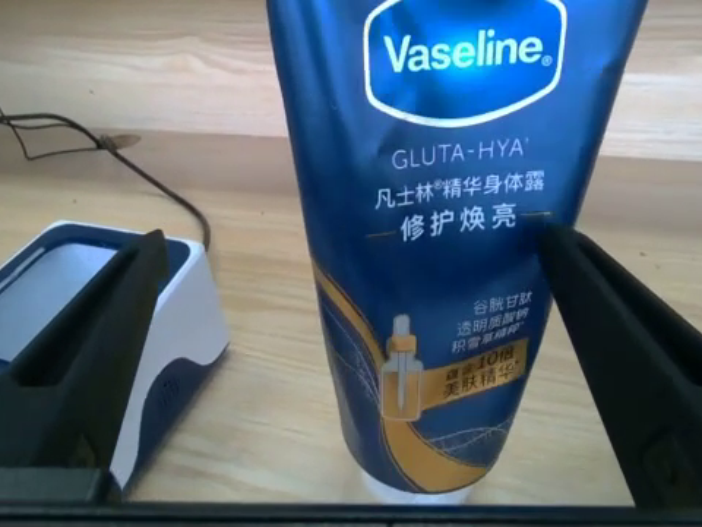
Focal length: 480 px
Operator: distance camera the tube at (454, 251)
(A) 10.6cm
(B) 15.2cm
Robot: A
Operator: What's the distance to the surface at (189, 458) from the camera position?
(A) 3.8cm
(B) 20.6cm
(C) 6.7cm
(D) 11.7cm
Robot: B
Operator: From this vantage point, how far off is the surface at (323, 104)?
(A) 5.3cm
(B) 8.7cm
(C) 14.4cm
Robot: B
